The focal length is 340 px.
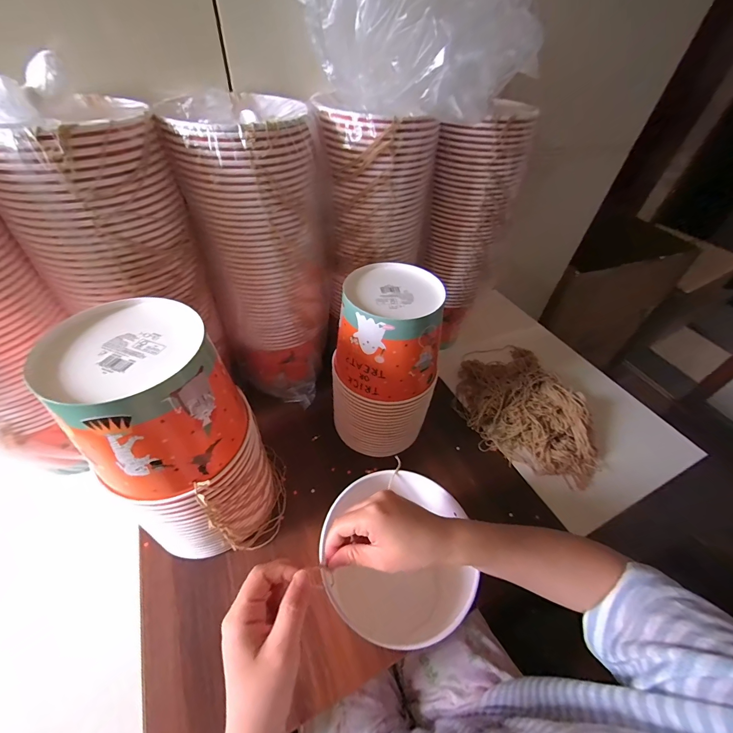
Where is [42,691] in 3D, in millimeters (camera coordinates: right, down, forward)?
(-355, 356, 367)

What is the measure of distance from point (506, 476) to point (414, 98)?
21.51 inches

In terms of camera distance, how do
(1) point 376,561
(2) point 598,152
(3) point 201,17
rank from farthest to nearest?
(2) point 598,152 > (3) point 201,17 > (1) point 376,561

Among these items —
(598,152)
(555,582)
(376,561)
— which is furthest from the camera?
(598,152)

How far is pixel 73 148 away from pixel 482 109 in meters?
0.44

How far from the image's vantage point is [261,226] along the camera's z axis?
0.41m

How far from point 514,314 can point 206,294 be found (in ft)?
2.65

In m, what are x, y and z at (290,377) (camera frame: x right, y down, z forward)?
(-0.140, 0.020, 0.617)

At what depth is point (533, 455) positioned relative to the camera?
58.6 centimetres

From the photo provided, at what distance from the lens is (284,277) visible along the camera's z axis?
1.514ft

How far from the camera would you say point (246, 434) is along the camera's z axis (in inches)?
15.19

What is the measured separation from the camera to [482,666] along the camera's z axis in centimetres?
47.2

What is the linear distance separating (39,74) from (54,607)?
0.61 meters

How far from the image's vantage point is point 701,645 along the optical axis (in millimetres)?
247

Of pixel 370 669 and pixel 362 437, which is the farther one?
pixel 362 437

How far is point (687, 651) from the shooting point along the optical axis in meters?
0.25

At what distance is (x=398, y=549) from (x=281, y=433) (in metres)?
0.36

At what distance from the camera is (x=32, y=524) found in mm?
505

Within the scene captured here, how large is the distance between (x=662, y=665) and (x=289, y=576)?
29.4 cm

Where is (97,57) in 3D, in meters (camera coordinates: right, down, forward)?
(-0.365, -0.419, 0.454)

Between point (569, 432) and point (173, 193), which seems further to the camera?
point (569, 432)

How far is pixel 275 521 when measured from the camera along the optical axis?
488 millimetres

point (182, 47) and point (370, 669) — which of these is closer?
point (370, 669)
